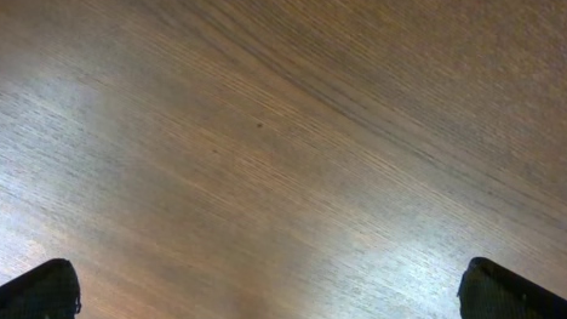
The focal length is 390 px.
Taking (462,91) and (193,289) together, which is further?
(193,289)

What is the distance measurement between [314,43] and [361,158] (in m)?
0.087

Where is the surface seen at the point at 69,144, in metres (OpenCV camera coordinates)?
(-0.162, -0.011, 0.292)

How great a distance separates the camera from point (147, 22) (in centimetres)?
24.3

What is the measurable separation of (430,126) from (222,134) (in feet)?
0.463

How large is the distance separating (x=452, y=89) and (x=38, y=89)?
0.282 meters

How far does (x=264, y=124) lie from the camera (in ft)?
0.887

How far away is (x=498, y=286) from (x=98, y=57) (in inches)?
10.24

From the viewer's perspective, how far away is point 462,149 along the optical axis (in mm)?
267

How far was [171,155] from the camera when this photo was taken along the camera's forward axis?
28.9 centimetres

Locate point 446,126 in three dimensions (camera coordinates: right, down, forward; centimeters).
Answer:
(10.7, -2.2, 26.0)

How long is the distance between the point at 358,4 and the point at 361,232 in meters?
0.167

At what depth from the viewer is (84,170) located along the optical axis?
11.91 inches

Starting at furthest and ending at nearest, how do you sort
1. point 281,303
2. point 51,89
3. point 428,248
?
1. point 281,303
2. point 428,248
3. point 51,89

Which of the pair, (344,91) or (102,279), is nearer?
(344,91)

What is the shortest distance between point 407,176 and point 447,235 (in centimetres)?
6.1

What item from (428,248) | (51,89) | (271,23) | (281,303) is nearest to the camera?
(271,23)

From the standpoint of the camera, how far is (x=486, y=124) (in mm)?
257

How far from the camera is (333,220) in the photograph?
30.4 cm

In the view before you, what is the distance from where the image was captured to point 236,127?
0.273 meters

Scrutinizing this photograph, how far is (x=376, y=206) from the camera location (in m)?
0.294

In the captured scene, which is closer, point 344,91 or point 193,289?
point 344,91

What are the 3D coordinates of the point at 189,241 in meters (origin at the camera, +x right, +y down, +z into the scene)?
(-0.078, 0.068, 0.328)
